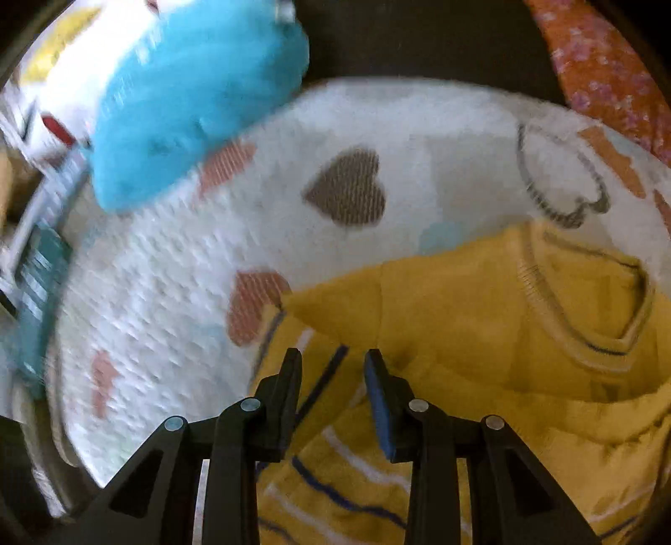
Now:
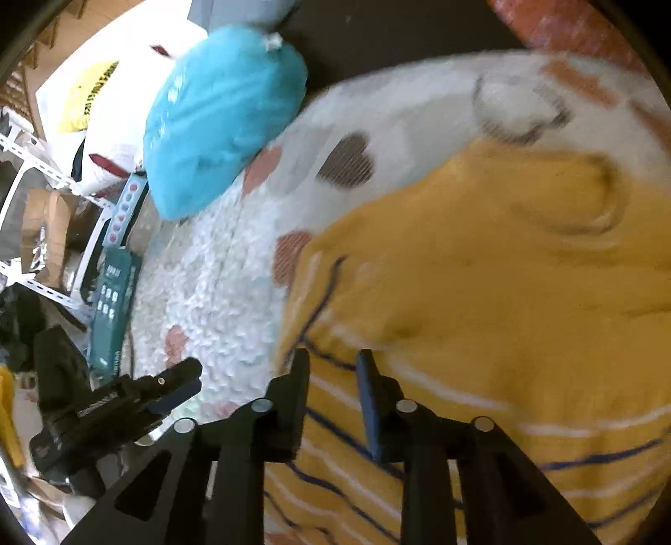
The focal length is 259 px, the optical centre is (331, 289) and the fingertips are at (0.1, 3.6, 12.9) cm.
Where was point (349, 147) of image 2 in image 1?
[351, 168]
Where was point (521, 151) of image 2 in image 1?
[571, 240]
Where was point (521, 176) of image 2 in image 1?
[568, 271]
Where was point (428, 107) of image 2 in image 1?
[461, 143]
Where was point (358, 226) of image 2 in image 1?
[359, 291]
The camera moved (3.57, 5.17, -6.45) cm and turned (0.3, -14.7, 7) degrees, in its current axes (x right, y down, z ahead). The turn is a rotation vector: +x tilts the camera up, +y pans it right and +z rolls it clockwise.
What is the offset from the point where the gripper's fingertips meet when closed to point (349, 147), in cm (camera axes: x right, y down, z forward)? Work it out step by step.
Match in image 1: (351, 168)
Lens distortion: large, but it mostly cancels out here
With the camera's turn undone = (351, 168) rotated by (-0.3, 14.7, -7) degrees = (404, 158)
Disparity in x = 404 - 349 = 55 px
Pixels from centre = 404 - 331 = 73 px
Depth = (focal length · move right - pixels from centre · move ahead) / disparity = (259 · 3.57 - 73 · (-6.45)) / 55 = (924.63 - (-470.85)) / 55 = 1395.48 / 55 = 25.4 cm
Right of the camera ≈ 2.0 cm
Down from the camera ≈ -15.5 cm
From the fingertips = (right, down, depth) - fingertips = (2.0, -15.5, 25.4) - (0.1, 3.6, 12.9) = (1.9, -19.1, 12.5) cm
Would closing now pinch that exact spot? no
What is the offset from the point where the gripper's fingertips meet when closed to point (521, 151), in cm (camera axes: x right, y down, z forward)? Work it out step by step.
Match in image 1: (571, 240)
Lens distortion: too large to triangulate
Depth ≈ 13.9 cm
Right of the camera ≈ 14.8 cm
Down from the camera ≈ -10.7 cm
From the fingertips = (right, down, depth) - fingertips = (14.8, -10.7, 13.9) - (0.1, 3.6, 12.9) = (14.7, -14.3, 1.0) cm
Would closing now pinch that exact spot? no
